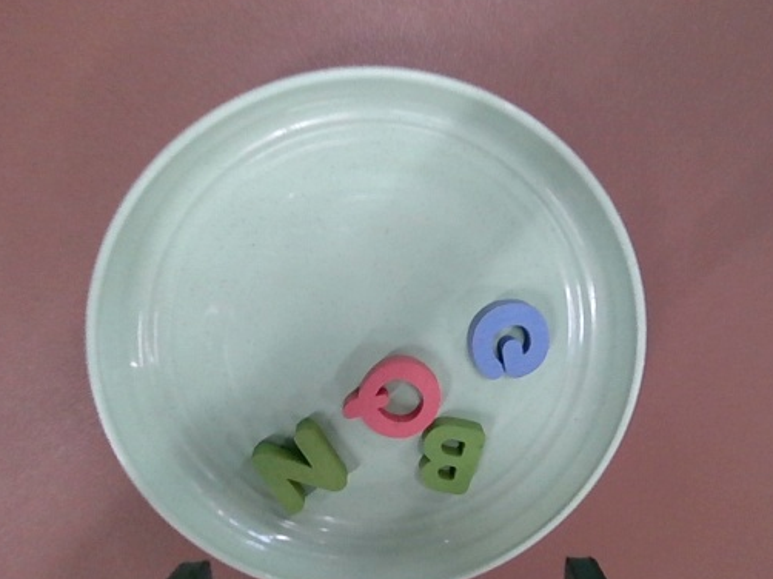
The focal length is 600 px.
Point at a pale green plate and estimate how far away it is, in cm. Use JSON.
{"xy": [365, 331], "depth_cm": 23.2}
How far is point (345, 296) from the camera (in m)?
0.227
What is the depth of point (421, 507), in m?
0.256
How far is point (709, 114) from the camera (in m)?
0.222
